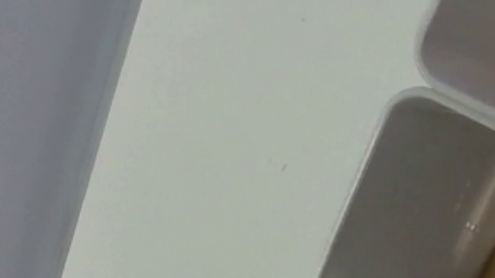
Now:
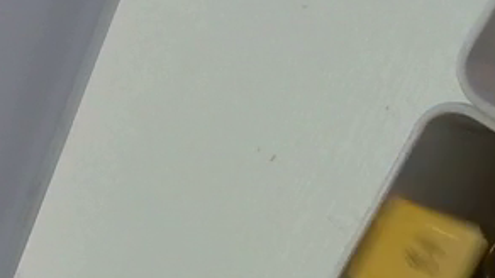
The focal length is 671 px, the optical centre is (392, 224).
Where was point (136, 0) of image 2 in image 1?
[148, 28]
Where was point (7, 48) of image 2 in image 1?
[32, 84]
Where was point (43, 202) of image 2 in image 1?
[75, 228]
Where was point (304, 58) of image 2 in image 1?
[306, 68]
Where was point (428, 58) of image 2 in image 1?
hidden
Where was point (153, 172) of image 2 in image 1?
[174, 190]
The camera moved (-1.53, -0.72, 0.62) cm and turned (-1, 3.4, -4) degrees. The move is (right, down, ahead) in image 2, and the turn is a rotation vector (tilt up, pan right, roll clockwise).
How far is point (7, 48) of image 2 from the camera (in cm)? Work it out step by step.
In image 1: (32, 84)
Lens distortion: too large to triangulate
Depth ~ 42.9 cm
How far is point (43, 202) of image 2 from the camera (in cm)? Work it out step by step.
In image 1: (75, 228)
Lens distortion: small
Corrected for the turn = (75, 228) rotated by (1, -3.4, 4) degrees = (26, 192)
Parallax in x = 26 - 43 = -17 px
Pixels from centre = 26 - 392 = -366 px
Depth = (focal length * move right - pixels from centre * move ahead) / parallax = (671 * (-1.53) - (-366) * 0.62) / (-17) = (-1026.63 - (-226.92)) / (-17) = -799.71 / (-17) = 47.0 cm
